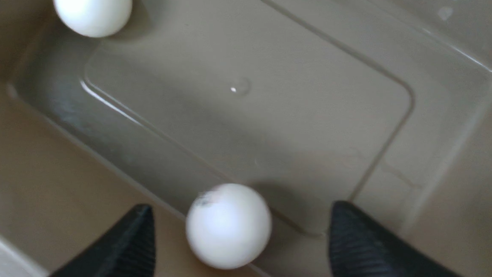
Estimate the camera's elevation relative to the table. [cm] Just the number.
22.2
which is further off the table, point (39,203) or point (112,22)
point (39,203)
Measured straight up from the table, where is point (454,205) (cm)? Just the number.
1.8
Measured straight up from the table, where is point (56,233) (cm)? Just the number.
7.3
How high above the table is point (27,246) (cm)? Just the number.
8.5
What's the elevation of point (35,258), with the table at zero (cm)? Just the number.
8.6
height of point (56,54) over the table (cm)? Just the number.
0.0
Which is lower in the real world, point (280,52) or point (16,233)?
point (280,52)
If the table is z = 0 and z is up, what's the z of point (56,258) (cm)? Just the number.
8.3
